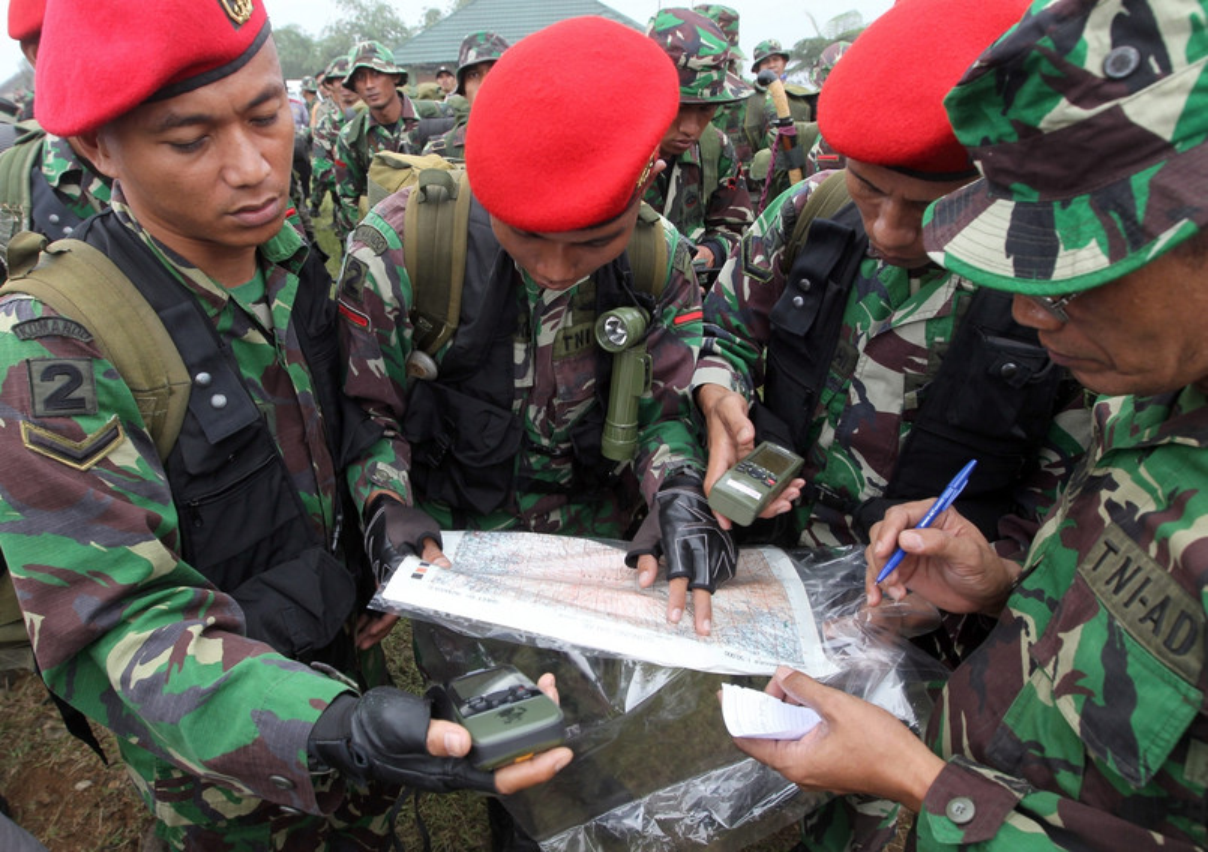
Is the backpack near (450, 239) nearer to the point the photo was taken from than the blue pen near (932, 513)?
No.

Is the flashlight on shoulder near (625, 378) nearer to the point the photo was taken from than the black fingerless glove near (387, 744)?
No.

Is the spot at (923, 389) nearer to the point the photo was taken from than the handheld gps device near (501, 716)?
No.

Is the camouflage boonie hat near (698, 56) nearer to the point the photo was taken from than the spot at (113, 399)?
No.

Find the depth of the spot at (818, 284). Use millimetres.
I'd estimate 1088 millimetres.

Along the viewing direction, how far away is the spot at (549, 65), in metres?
Maybe 0.881 metres.

